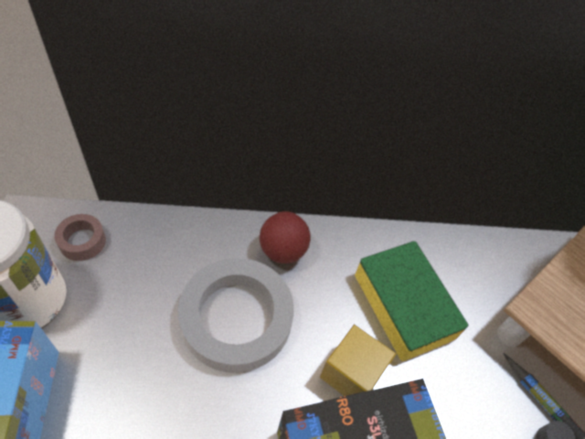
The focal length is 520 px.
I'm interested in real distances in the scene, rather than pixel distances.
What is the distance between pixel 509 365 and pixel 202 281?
33.0 cm

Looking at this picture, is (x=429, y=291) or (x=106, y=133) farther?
(x=106, y=133)

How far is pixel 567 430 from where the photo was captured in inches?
19.26

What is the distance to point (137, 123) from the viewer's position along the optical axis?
2.710 ft

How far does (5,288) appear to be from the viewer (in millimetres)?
442

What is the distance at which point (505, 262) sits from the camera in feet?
2.02

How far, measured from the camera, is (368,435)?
418 millimetres

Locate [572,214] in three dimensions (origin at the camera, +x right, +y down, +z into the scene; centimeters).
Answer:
(54.1, -1.0, 101.0)

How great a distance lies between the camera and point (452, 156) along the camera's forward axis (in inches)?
34.63

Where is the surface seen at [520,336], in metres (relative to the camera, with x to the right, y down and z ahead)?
(0.232, 0.119, 0.532)

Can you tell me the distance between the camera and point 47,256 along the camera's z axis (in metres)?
0.48

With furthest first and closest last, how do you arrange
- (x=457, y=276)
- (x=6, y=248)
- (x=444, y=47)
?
(x=444, y=47) → (x=457, y=276) → (x=6, y=248)

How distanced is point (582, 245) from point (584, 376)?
0.492 feet

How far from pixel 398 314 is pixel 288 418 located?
16.5cm

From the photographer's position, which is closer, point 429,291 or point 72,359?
point 72,359

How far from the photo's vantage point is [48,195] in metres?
1.66

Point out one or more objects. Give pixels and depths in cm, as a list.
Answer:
- ball (284, 237): 54.5 cm
- cube (356, 363): 48.0 cm
- sponge (409, 300): 53.6 cm

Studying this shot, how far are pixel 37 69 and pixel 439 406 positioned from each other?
1975 mm
